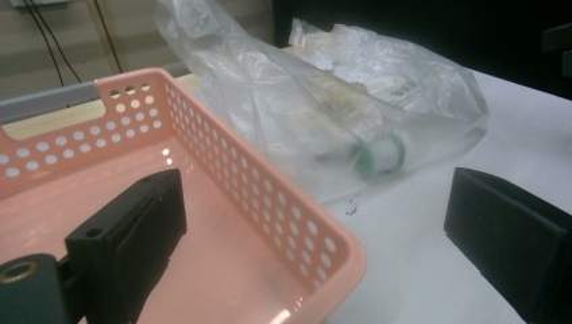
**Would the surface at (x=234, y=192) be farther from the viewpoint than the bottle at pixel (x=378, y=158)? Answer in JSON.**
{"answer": false}

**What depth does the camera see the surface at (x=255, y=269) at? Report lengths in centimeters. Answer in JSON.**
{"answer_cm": 23.1}

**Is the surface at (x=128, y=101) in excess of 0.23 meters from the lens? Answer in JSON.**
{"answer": true}

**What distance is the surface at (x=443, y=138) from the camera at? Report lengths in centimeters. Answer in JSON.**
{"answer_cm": 36.4}

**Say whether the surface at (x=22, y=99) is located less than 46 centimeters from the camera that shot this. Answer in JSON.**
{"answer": true}

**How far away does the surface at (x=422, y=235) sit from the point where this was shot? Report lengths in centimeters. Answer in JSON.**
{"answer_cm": 26.1}

